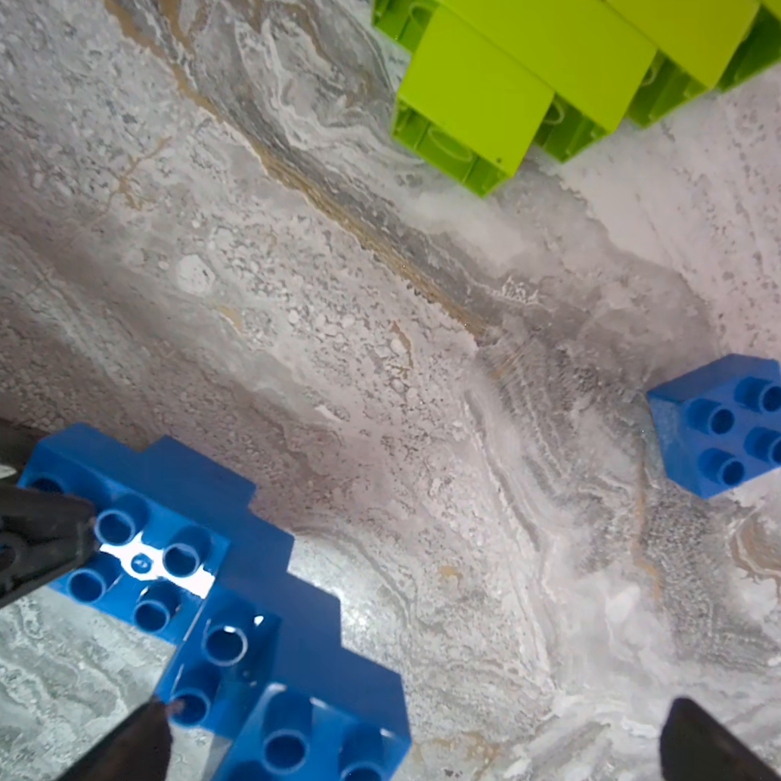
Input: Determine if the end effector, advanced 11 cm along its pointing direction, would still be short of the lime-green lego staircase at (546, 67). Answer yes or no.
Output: No
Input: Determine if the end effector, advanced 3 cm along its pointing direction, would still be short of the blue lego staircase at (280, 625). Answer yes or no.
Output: No
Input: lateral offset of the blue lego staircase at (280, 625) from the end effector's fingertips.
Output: Left: 2.8 cm
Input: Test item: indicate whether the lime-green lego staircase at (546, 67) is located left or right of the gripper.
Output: Right
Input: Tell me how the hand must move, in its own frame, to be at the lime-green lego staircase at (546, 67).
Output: Right: 3.0 cm / up: 10.7 cm / forward: 7.4 cm
